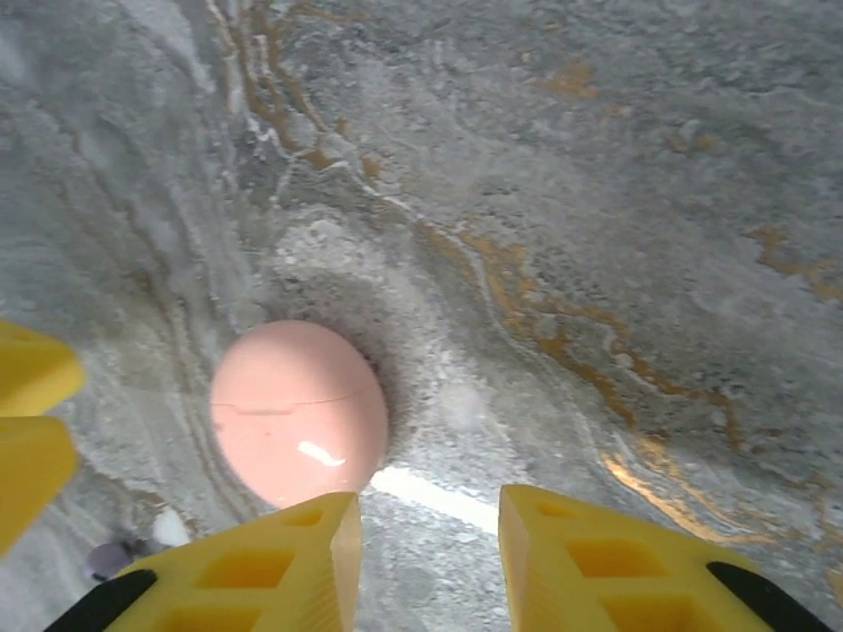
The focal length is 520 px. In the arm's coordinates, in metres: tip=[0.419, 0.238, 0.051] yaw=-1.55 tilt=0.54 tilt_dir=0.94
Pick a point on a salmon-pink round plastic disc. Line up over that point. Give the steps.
Salmon-pink round plastic disc: at (297, 398)
Where the gripper would land: (486, 449)
Gap right in the image ≈ -0.041 m
Gap up in the image ≈ 0.013 m
Image right, in the arm's axes = (cos(yaw), sin(yaw)) = (cos(-1.55), sin(-1.55)) = (0.021, -1.000)
Image up, in the arm's axes = (-sin(yaw), cos(yaw)) = (1.000, 0.021)
Move = gap right × image right + gap up × image up = -0.041 × (0.021, -1.000) + 0.013 × (1.000, 0.021) = (0.012, 0.041) m
New position = tip + move = (0.419, 0.238) + (0.012, 0.041) = (0.431, 0.279) m
Distance to move = √(0.012² + 0.041²) = 0.043 m
Already lined up (within 0.02 m)? 0.043 ≥ 0.02, so no
